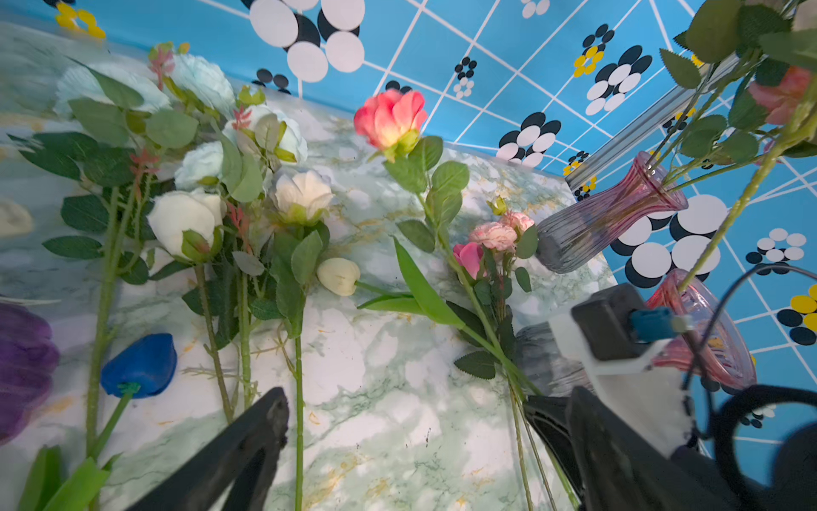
How much approach distance remains between the fingertips and the blue flower? A rough figure will do. Tell me briefly.
Still 8 centimeters.

Could you work out how far sideways the hand has to go to line up with the blue flower? A rough figure will do. Tell me briefly.
Something like 20 centimeters left.

